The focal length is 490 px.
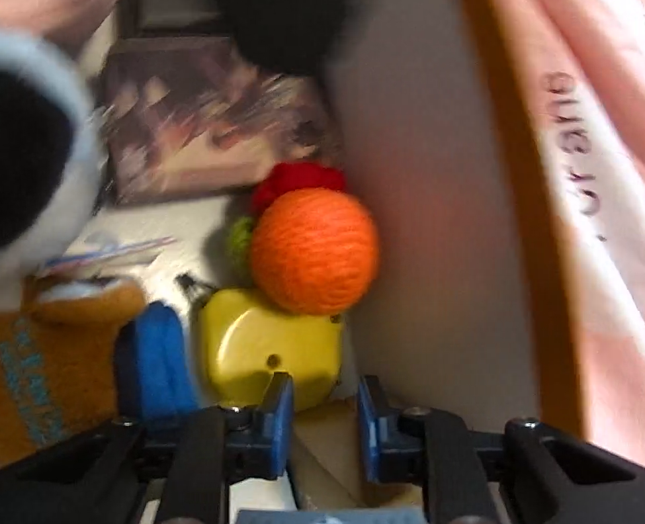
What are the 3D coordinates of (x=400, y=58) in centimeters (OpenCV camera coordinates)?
(2.8, -7.4, 16.8)

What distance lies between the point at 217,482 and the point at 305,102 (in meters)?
0.178

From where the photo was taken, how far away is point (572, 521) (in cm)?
5.3

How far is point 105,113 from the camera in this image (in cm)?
17.7

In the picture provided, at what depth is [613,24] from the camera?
291 mm

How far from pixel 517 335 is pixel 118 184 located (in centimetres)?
15.2

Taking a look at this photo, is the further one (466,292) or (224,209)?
(224,209)

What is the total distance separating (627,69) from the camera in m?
0.277

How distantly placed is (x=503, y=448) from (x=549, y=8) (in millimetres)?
284

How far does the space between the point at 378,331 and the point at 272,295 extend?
0.160 ft

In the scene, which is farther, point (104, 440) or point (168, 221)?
point (168, 221)

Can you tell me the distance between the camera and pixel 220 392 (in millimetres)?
197

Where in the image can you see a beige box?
[331, 453]

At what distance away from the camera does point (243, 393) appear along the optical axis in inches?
7.80

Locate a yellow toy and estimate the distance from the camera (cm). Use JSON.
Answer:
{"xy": [264, 347], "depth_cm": 19.9}

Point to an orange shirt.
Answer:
(6,354)

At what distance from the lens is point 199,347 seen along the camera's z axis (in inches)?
7.93

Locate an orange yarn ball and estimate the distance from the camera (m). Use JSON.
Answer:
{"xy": [314, 251], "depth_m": 0.180}

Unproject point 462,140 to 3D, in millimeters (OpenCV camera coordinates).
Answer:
(44, -38, 150)

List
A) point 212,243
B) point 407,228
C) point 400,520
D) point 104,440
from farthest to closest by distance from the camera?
1. point 212,243
2. point 407,228
3. point 104,440
4. point 400,520

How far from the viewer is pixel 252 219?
20.1 cm
